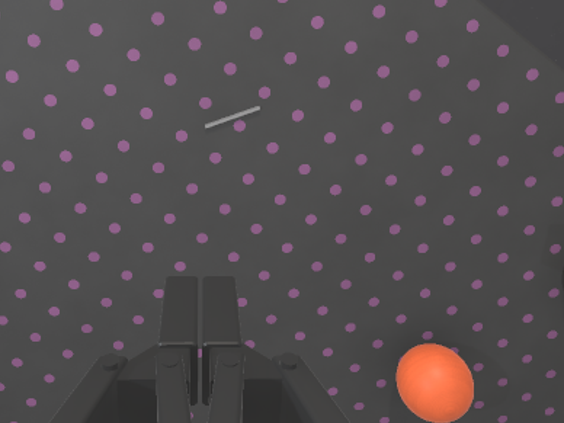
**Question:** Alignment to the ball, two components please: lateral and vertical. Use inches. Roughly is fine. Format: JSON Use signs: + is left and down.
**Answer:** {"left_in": -7, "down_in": 8}

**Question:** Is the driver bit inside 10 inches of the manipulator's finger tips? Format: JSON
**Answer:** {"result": true}

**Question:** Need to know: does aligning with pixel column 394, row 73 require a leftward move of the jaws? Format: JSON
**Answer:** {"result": false}

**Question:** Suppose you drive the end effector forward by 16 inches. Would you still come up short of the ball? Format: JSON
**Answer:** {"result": false}

